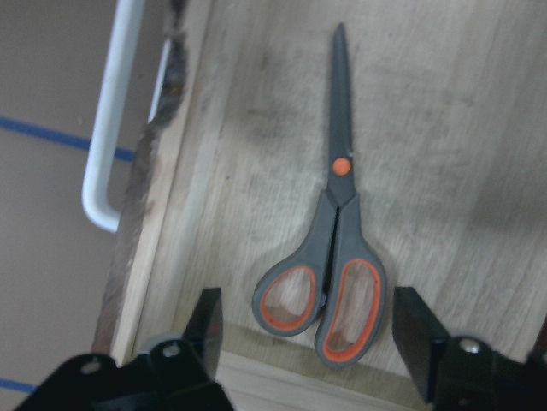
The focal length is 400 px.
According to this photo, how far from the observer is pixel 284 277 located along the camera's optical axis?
0.798 feet

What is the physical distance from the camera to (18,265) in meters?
0.349

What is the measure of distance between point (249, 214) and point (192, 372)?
0.152 meters

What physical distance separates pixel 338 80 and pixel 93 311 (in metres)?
0.295

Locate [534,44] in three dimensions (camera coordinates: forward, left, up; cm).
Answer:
(21.8, -13.9, 8.7)

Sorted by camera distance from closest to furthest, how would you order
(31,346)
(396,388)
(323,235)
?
(323,235)
(396,388)
(31,346)

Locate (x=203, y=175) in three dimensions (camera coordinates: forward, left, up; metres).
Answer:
(0.228, 0.044, 0.016)

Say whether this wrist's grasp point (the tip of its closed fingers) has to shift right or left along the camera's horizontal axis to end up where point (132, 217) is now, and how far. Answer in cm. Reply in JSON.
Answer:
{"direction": "left", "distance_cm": 7.7}

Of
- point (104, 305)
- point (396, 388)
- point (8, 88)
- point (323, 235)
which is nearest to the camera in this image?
point (104, 305)

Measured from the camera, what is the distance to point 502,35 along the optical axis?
218mm

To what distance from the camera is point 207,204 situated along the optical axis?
0.797ft

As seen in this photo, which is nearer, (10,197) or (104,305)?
(104,305)

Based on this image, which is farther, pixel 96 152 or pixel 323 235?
pixel 323 235

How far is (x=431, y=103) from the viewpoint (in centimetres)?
22.5

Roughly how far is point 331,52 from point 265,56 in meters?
0.037

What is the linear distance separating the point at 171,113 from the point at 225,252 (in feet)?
0.315

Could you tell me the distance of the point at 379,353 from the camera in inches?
9.81

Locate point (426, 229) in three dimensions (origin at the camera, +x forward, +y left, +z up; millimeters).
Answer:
(235, -86, -15)

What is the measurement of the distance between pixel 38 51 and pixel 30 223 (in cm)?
14.3

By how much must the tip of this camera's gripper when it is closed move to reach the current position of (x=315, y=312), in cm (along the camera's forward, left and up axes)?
(8.0, -1.0, -2.6)

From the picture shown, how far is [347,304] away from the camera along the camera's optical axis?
24.5 centimetres

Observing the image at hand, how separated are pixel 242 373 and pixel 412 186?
149 mm

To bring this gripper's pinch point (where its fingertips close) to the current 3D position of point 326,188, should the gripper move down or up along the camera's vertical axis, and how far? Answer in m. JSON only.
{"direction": "up", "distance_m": 0.048}

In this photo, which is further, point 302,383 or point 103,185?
point 302,383

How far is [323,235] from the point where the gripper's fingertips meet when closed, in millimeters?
76

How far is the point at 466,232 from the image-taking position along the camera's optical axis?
0.234 m

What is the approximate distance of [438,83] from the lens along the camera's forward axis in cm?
22.4
